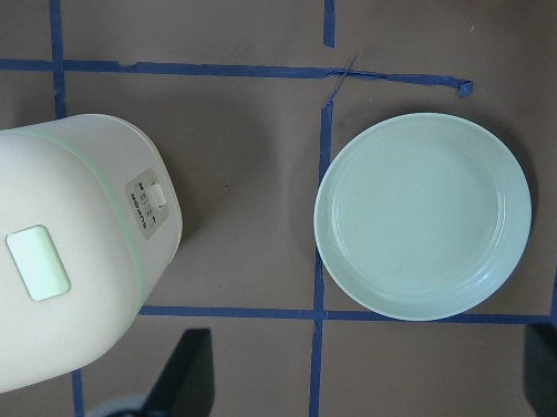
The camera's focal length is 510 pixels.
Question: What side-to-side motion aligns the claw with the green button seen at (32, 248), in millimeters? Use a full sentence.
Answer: To be in line with the green button seen at (32, 248), the fingertips should slide 187 mm left.

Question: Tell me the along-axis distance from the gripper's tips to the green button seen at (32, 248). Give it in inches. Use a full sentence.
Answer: The forward distance from the fingertips along the gripper's pointing direction to the green button seen at (32, 248) is 5.7 in.

